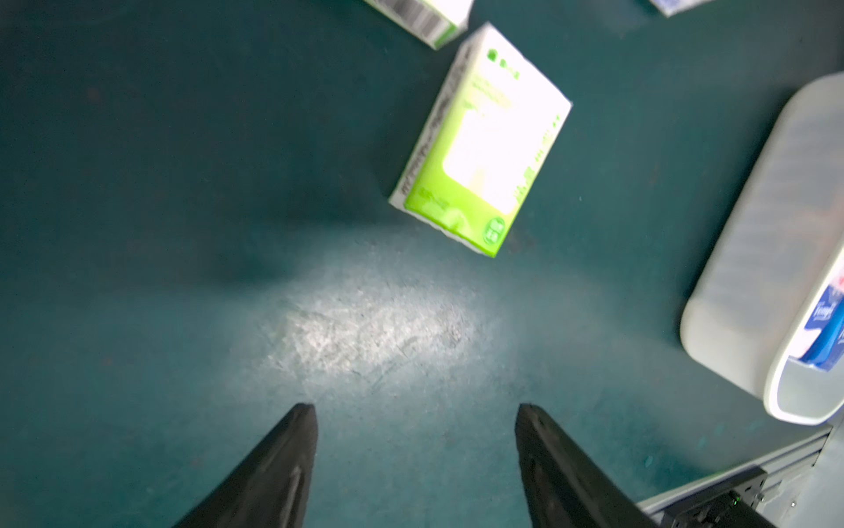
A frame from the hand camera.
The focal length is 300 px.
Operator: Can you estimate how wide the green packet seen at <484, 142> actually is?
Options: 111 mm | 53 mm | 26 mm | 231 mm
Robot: 53 mm
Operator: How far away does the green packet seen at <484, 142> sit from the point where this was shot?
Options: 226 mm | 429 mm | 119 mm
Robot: 119 mm
